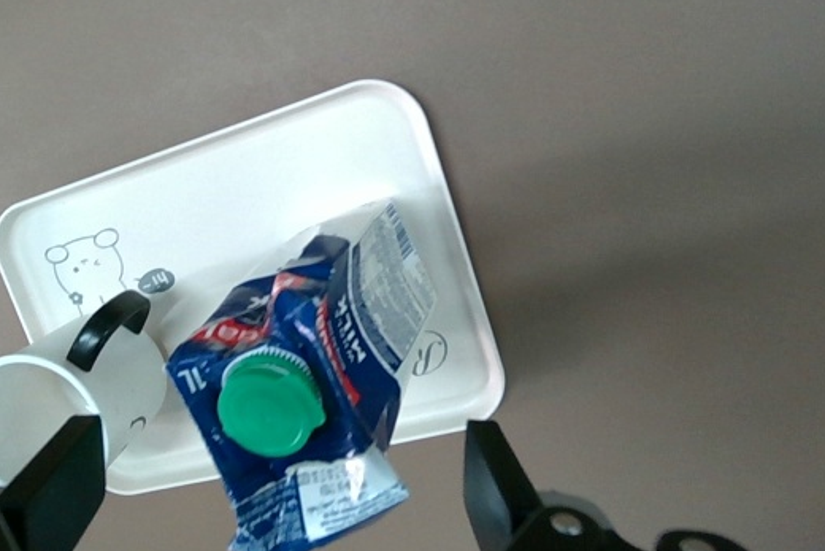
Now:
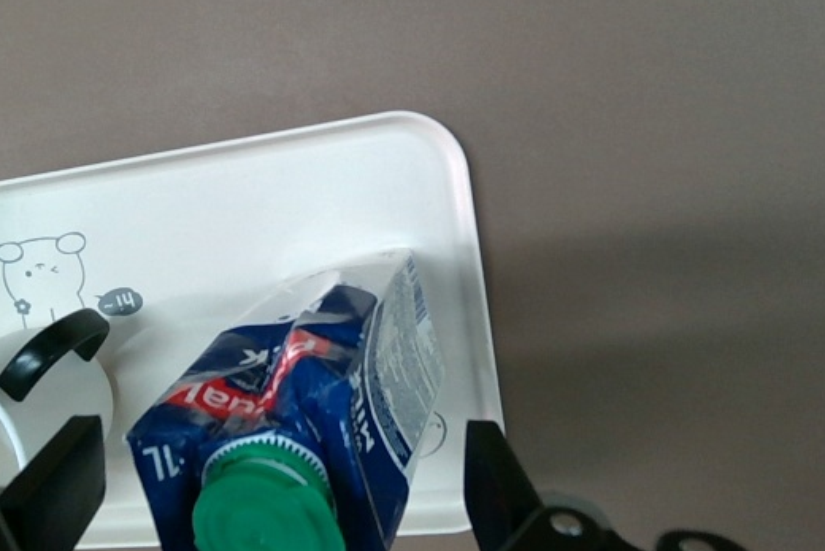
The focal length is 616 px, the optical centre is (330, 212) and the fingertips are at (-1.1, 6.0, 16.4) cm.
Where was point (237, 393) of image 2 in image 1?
[244, 327]
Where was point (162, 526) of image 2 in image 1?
[201, 423]
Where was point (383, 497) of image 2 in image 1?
[375, 396]
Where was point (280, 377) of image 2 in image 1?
[270, 309]
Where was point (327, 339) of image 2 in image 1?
[304, 276]
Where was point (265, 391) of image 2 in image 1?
[265, 322]
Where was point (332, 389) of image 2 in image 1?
[302, 308]
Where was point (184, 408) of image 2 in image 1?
[204, 341]
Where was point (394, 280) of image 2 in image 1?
[372, 225]
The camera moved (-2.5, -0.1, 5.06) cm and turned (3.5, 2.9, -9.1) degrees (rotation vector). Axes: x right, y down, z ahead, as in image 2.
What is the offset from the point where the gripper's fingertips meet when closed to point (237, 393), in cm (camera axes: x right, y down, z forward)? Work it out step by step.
Same point in image 1: (244, 327)
Lens distortion: small
Without the rotation = (244, 327) rotated by (-3.5, -2.9, 9.1) degrees = (190, 350)
Parallax in x = 190 - 237 = -47 px
Pixels from centre = 190 - 330 = -140 px
Depth = (focal length * move right - pixels from centre * move ahead) / parallax = (616 * (-2.5) - (-140) * 5.06) / (-47) = (-1540 - (-708.4)) / (-47) = -831.6 / (-47) = 17.7 cm
Right of the camera = (x - centre x) * depth / focal length = (237 - 330) * 17.7 / 616 = -2.7 cm
Down from the camera = (y - centre y) * depth / focal length = (393 - 212) * 17.7 / 616 = 5.2 cm
From the fingertips = (right, down, depth) - fingertips = (-2.7, 5.2, 17.7) - (-1.1, 6.0, 16.4) = (-1.6, -0.8, 1.3) cm
Is that point where the fingertips would close? maybe
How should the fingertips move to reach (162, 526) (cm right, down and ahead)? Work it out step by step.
Same point in image 1: (201, 423)
Lens distortion: small
Without the rotation = (201, 423) rotated by (-3.5, -2.9, 9.1) degrees = (129, 442)
Parallax in y = 442 - 526 = -84 px
Pixels from centre = 442 - 212 = 230 px
Depth = (focal length * move down - pixels from centre * move ahead) / parallax = (616 * (-0.1) - 230 * 5.06) / (-84) = (-61.6 - 1163.8) / (-84) = -1225.4 / (-84) = 14.6 cm
Right of the camera = (x - centre x) * depth / focal length = (162 - 330) * 14.6 / 616 = -4.0 cm
Down from the camera = (y - centre y) * depth / focal length = (526 - 212) * 14.6 / 616 = 7.4 cm
From the fingertips = (right, down, depth) - fingertips = (-4.0, 7.4, 14.6) - (-1.1, 6.0, 16.4) = (-2.9, 1.4, -1.8) cm
Is that point where the fingertips would close? maybe
